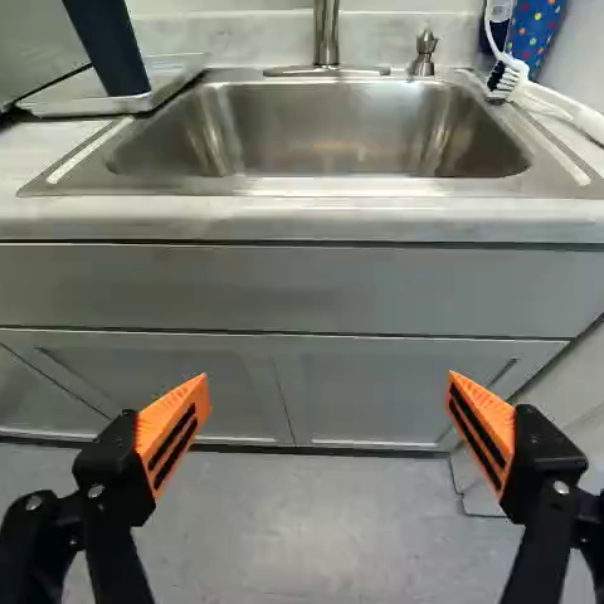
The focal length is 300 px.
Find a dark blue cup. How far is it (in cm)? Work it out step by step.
Location: (112, 45)
Edge pixels: (87, 53), (134, 33)
Apparent size = √((134 − 87)² + (53 − 33)²) = 51 px
Physical size ≈ 7.6 cm
Depth = focal length × physical size / apparent size = 300 × 7.6 / 51 = 44.7 cm
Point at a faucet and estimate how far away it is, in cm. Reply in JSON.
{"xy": [326, 33], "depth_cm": 60.8}
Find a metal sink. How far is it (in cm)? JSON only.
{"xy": [326, 130], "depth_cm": 65.0}
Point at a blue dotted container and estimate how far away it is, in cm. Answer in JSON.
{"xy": [537, 30], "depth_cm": 50.6}
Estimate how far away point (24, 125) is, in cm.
46.2
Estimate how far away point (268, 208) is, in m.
0.296
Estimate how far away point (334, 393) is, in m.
0.607
